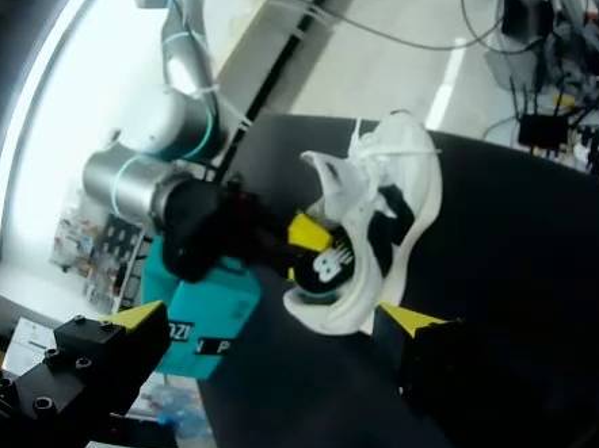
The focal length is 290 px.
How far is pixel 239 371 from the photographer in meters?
0.51

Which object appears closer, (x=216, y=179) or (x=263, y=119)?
(x=263, y=119)

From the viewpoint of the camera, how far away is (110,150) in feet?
1.14

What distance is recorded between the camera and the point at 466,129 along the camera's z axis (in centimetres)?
107.8

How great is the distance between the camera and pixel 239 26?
2475 mm

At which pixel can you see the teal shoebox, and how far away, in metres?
(197,334), 0.506 metres

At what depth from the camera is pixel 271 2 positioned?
232.9cm

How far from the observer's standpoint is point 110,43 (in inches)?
79.61

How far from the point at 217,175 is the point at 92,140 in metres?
1.50

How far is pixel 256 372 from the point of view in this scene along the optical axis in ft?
1.54

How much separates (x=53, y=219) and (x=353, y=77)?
3464mm

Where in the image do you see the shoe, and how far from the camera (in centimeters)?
(380,179), 28.3 centimeters

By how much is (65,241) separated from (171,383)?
208.4 cm

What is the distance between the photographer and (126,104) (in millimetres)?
2372

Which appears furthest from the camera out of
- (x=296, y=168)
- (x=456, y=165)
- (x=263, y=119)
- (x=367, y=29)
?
(x=367, y=29)

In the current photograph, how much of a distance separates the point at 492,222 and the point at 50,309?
159.61 inches

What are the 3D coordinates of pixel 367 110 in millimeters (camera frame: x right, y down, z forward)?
(448, -712, 1685)

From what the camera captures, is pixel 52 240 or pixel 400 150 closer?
pixel 400 150

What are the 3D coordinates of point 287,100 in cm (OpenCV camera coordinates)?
(-9.9, -122.0, 265.9)
